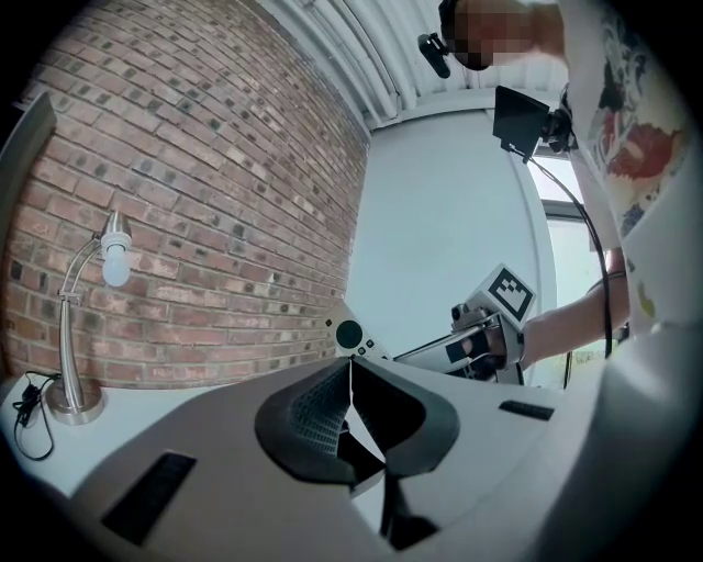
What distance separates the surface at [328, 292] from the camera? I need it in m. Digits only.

0.915

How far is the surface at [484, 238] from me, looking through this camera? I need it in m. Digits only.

0.713

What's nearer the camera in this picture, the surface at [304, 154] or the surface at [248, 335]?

surface at [248, 335]

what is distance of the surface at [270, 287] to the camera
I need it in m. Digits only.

0.603

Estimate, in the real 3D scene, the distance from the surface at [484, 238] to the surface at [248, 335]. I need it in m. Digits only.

1.157

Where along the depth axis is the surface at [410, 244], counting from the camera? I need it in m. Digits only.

0.923

